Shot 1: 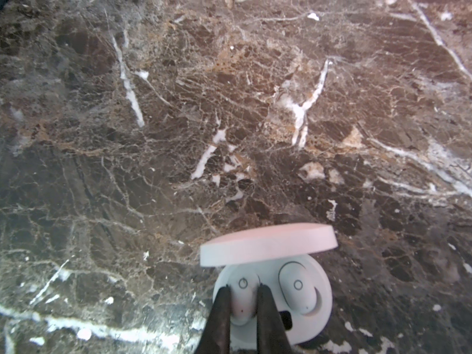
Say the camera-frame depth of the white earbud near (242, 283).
0.089 m
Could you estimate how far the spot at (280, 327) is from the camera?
0.063 m
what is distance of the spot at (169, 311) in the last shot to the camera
0.115 m
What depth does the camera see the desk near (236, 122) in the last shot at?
0.143 m
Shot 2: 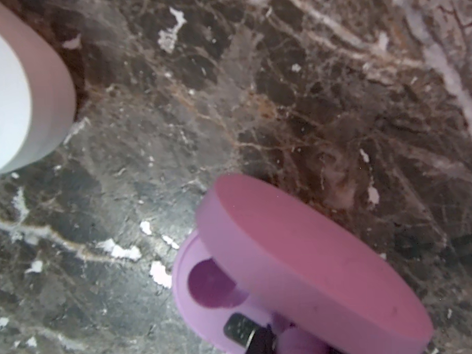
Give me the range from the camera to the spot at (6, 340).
0.144 m
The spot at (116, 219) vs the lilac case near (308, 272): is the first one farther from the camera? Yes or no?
yes
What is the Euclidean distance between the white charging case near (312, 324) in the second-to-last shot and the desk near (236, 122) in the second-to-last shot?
0.120 m
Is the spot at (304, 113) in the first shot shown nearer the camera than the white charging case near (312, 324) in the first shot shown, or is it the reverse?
the white charging case near (312, 324) in the first shot shown
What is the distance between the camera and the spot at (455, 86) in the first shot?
0.139 m
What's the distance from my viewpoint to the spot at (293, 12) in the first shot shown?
0.165 m
